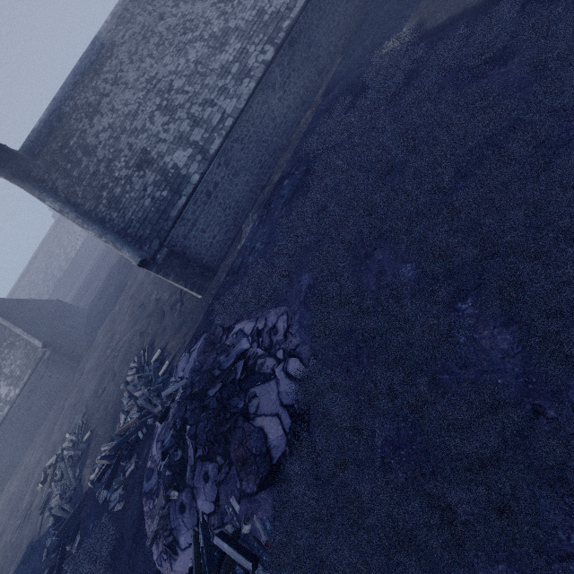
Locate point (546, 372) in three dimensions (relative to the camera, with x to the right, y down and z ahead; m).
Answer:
(3.70, 1.22, 4.09)

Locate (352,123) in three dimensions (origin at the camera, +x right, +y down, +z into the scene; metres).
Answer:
(2.45, -6.17, 10.82)

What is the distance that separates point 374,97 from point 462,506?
11824 millimetres

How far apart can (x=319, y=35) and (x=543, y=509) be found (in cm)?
1897

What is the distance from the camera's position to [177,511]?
789 cm

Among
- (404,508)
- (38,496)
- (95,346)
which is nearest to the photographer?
(404,508)

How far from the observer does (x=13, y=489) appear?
2281 centimetres

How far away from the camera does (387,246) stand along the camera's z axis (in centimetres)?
742

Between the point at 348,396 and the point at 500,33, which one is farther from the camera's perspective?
the point at 500,33

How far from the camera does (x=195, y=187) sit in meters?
12.7

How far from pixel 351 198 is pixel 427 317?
15.9 ft

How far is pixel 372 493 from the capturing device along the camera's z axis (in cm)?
482

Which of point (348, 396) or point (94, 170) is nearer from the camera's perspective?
point (348, 396)

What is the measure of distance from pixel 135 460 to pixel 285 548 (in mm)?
8395

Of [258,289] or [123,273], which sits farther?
[123,273]

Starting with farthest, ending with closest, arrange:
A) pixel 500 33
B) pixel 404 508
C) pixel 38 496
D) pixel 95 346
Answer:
pixel 95 346 > pixel 38 496 > pixel 500 33 > pixel 404 508

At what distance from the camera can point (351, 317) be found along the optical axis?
6.90m

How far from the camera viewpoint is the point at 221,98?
13.2 metres

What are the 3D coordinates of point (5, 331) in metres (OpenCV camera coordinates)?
(-24.54, 3.87, 25.05)

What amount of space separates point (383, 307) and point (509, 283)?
2280 mm

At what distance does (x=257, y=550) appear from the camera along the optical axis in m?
6.10

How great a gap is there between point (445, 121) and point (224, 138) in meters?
9.12

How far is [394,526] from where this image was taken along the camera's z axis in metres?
4.60
